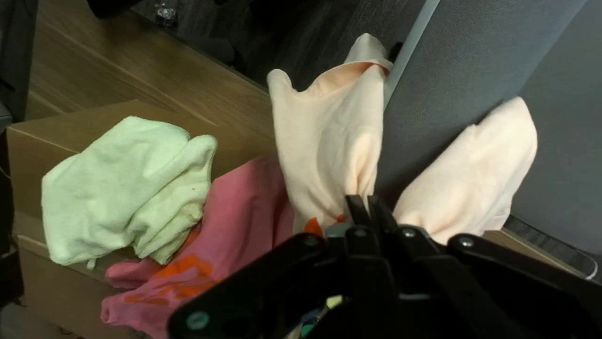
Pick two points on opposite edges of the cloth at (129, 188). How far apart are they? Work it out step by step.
Real span: about 16.2 cm
Endpoints: (128, 117), (130, 244)
Span in the image = sqrt((130 - 128)^2 + (244 - 117)^2) = 127 px
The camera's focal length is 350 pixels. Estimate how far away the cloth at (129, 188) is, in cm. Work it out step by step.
Distance = focal length * real span / span in the image = 350 * 16.2 / 127 = 44.6 cm
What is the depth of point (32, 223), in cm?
53.0
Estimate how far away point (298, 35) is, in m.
1.270
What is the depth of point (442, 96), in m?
0.243
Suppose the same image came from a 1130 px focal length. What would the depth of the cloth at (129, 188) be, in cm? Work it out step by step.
Distance = focal length * real span / span in the image = 1130 * 16.2 / 127 = 144.1 cm
